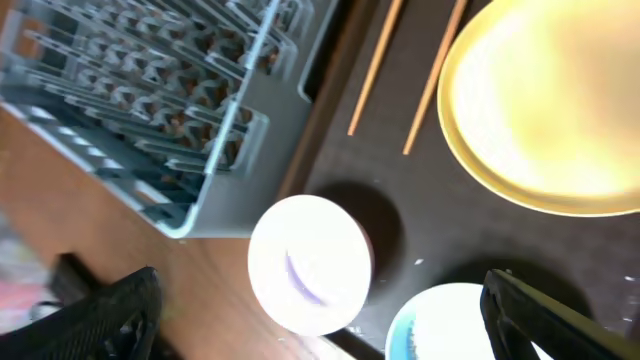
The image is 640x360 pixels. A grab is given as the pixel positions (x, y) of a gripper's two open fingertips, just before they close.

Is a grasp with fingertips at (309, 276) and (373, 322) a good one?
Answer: Yes

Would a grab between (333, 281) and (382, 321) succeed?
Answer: Yes

